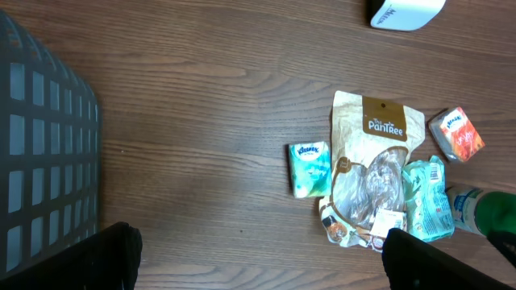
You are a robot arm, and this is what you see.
> If crop_x is updated from the green-lidded jar's center x to the white barcode scanner's center x, does the crop move toward the left or right?
left
> If I exchange the positions of the white barcode scanner and the green-lidded jar, which way does the white barcode scanner travel in this photo, right or left?
right
> Would the teal packet @ x=430, y=225 be in the half of this photo touching the neighbouring image if the neighbour went on the right?
yes
> If the frame stays fixed, which way must the picture move to put the teal packet @ x=430, y=225 in the centre, left or right?
left
